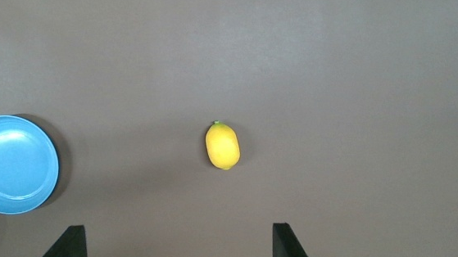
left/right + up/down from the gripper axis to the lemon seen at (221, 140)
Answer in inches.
Go 2.0 inches right and 1.4 inches down.

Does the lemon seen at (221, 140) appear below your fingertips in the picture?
No.

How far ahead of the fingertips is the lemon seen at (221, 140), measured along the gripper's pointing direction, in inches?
Something like 16.1 inches.

